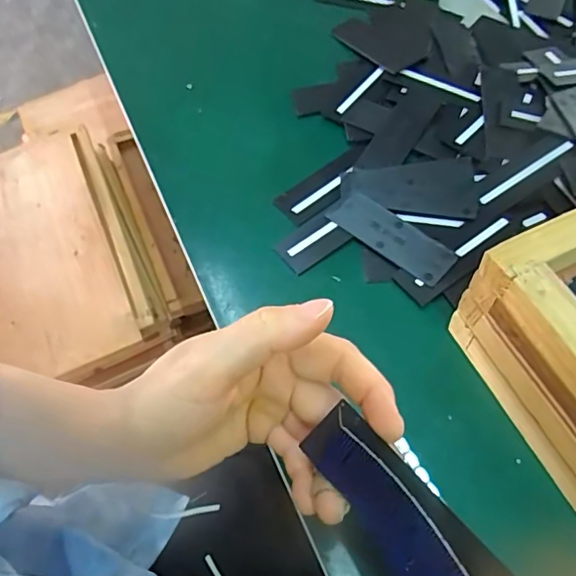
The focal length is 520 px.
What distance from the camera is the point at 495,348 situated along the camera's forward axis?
0.927 ft

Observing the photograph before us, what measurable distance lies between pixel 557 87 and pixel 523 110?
38mm

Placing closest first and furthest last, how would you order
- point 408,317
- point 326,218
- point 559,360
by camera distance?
point 559,360, point 408,317, point 326,218

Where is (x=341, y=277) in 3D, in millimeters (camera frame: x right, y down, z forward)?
(37, -5, 352)

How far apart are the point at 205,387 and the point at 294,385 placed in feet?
0.153

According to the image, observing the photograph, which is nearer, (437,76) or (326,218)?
(326,218)

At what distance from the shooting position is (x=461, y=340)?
0.313 meters

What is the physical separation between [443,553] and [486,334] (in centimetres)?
14.8

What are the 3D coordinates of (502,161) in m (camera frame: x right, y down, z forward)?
(0.155, -0.088, 0.386)

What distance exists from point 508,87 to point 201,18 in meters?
0.299

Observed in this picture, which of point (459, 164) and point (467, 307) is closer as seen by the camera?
point (467, 307)

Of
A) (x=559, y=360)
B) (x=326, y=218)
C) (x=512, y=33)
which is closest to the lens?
(x=559, y=360)

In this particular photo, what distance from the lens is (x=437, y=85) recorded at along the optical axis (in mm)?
443

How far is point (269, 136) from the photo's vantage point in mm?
433

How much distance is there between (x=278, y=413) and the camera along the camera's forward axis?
8.98 inches

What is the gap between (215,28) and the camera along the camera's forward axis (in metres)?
0.528

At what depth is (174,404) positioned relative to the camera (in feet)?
0.608

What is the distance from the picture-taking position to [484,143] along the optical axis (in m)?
0.405

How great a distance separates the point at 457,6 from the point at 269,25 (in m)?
0.176

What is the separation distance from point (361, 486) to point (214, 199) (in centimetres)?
26.2

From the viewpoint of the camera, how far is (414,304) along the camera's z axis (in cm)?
33.4

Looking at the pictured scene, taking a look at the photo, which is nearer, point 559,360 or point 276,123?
point 559,360

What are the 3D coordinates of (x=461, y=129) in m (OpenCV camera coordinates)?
(0.132, -0.118, 0.410)
